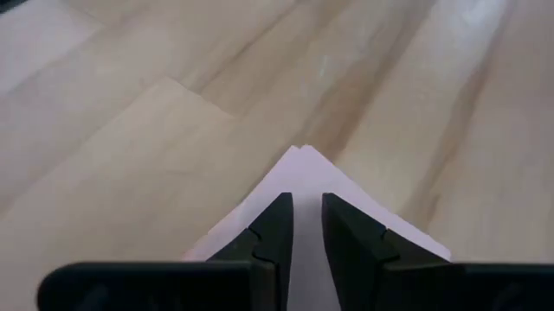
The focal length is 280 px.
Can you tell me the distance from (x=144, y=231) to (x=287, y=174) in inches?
2.33

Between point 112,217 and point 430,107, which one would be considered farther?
point 430,107

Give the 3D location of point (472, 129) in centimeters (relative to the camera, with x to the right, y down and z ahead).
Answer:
(9.5, -1.3, 13.8)

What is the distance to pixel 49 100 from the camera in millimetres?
123

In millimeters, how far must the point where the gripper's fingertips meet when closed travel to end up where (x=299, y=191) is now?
9

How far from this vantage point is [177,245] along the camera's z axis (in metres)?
0.10

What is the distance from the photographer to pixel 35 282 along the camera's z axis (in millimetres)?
94

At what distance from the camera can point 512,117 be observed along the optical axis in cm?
14.4

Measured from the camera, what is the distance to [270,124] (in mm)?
128

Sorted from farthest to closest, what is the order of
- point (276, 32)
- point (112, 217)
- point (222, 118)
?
point (276, 32) > point (222, 118) > point (112, 217)

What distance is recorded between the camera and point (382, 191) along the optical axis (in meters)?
0.12

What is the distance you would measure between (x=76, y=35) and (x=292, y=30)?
4.30 inches

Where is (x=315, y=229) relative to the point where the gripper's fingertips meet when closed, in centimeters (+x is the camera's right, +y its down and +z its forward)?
(0.4, 1.1, 0.3)

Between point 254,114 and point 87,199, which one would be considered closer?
point 87,199

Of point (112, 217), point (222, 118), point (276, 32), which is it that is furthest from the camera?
point (276, 32)

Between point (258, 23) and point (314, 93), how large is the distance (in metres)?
0.05

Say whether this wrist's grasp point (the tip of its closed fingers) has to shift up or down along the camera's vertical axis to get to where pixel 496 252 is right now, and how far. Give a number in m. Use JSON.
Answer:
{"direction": "down", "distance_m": 0.021}

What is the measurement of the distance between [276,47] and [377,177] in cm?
8.3

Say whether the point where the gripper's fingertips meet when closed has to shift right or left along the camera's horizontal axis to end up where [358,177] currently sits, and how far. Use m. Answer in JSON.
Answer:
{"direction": "right", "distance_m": 0.024}

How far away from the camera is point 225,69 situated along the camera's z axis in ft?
0.46

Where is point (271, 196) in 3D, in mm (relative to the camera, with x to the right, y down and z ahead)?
(-3, 16, 115)

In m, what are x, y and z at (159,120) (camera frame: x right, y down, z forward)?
(-0.052, -0.016, 0.124)

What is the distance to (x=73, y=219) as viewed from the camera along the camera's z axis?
0.10m

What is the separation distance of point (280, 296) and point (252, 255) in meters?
0.01

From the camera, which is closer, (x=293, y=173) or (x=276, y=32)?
(x=293, y=173)

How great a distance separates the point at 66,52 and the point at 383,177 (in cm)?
16.0

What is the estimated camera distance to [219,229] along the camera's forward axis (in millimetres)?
107
